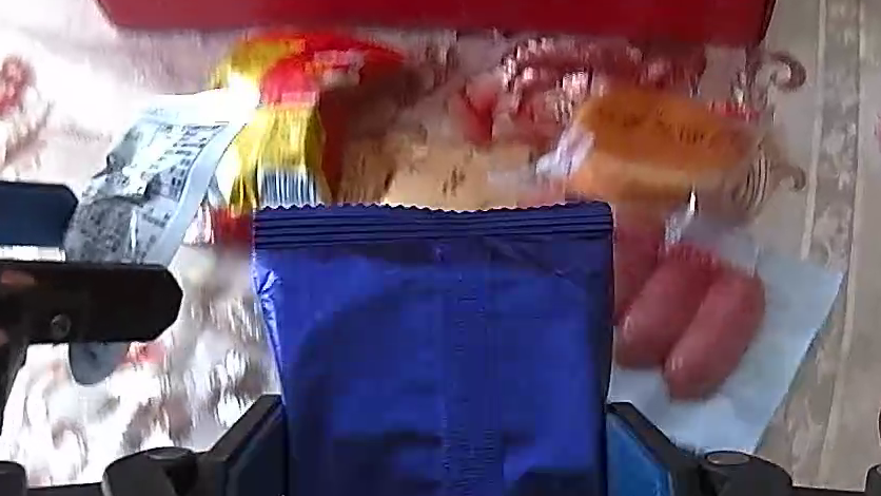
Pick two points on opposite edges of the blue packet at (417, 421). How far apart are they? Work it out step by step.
Real span ≈ 5.4 cm
Edge pixels: (288, 426), (604, 415)
Apparent span = √((604 − 288)² + (426 − 415)²) = 316 px
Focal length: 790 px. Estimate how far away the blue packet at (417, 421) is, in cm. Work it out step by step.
Depth = focal length × real span / apparent span = 790 × 5.4 / 316 = 13.5 cm
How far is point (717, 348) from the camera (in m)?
0.203
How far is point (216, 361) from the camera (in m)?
0.237
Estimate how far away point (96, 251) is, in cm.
19.2
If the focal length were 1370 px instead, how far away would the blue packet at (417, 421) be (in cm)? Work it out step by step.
Depth = focal length × real span / apparent span = 1370 × 5.4 / 316 = 23.4 cm
